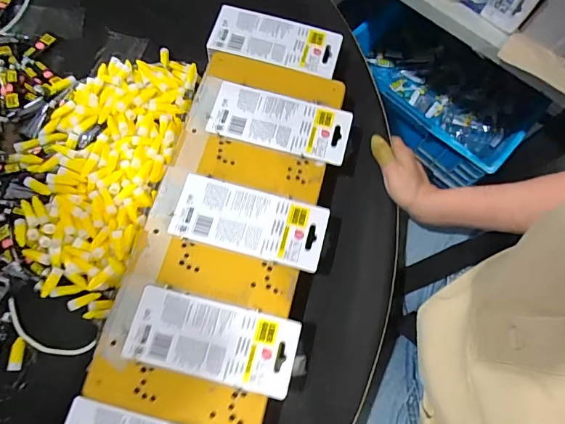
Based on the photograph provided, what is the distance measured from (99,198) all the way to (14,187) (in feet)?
0.313

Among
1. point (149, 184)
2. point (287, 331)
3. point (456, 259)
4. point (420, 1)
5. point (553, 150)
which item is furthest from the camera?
point (553, 150)

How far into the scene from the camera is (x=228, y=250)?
16.75 inches

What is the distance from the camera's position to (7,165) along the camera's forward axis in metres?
0.463

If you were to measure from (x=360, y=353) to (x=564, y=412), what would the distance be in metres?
0.278

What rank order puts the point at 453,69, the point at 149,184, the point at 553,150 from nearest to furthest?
1. the point at 149,184
2. the point at 553,150
3. the point at 453,69

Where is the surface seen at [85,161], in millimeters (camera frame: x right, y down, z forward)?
(-226, -58, 470)

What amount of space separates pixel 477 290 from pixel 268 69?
1.136 ft

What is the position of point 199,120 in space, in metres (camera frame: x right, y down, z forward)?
(-0.096, -0.105, 0.470)

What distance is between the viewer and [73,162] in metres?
0.470

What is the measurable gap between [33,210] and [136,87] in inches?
7.44

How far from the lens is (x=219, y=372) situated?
15.18 inches

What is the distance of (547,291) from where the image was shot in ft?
0.735

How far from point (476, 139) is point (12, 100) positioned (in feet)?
2.674

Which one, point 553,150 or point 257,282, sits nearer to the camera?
point 257,282

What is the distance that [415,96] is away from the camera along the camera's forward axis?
89.4 cm

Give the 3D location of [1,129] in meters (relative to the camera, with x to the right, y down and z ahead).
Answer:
(-0.333, -0.098, 0.486)

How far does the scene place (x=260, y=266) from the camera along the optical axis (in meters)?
0.421

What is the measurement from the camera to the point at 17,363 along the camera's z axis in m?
0.413

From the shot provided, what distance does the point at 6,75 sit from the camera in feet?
1.608

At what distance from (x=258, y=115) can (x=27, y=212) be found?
0.277 metres

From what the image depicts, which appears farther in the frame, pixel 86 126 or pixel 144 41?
pixel 144 41

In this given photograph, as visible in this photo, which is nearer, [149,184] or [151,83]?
[149,184]
